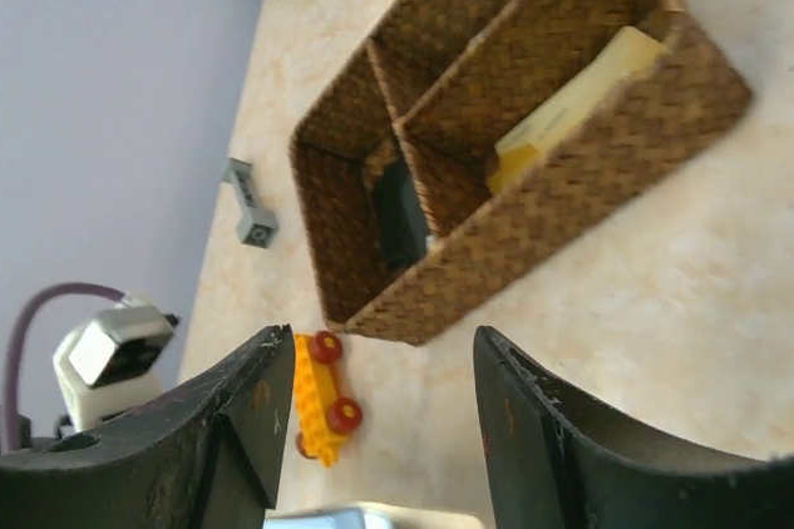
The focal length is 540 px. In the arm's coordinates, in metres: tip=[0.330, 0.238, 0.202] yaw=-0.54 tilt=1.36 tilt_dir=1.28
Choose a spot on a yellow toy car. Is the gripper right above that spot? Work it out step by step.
Yellow toy car: at (329, 411)
Where the gripper would land: (669, 395)
Offset right in the image ~ -0.248 m
Offset up in the image ~ 0.010 m, ignoring height (the point only appears below the landing spot because of the viewpoint)
Image right, in the arm's axes = (cos(yaw), sin(yaw)) = (cos(-0.54), sin(-0.54)) = (0.858, -0.514)
Image up, in the arm's axes = (-sin(yaw), cos(yaw)) = (0.514, 0.858)
Move = offset right * image right + offset up * image up = -0.248 * (0.858, -0.514) + 0.010 * (0.514, 0.858) = (-0.208, 0.136) m
New position = tip + move = (0.330, 0.238) + (-0.208, 0.136) = (0.122, 0.374) m
Distance to move = sqrt((-0.208)**2 + 0.136**2) = 0.249 m
Lined up (within 0.02 m)? 0.249 >= 0.02, so no
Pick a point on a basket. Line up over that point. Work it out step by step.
Basket: at (494, 25)
Where the gripper would land: (669, 395)
Offset right in the image ~ -0.022 m
Offset up in the image ~ 0.192 m
Image right, in the arm's axes = (cos(yaw), sin(yaw)) = (cos(-0.54), sin(-0.54)) = (0.858, -0.514)
Image up, in the arm's axes = (-sin(yaw), cos(yaw)) = (0.514, 0.858)
Move = offset right * image right + offset up * image up = -0.022 * (0.858, -0.514) + 0.192 * (0.514, 0.858) = (0.080, 0.176) m
New position = tip + move = (0.330, 0.238) + (0.080, 0.176) = (0.410, 0.414) m
Distance to move = sqrt(0.080**2 + 0.176**2) = 0.193 m
Lined up before moving (within 0.02 m)? 0.193 >= 0.02, so no
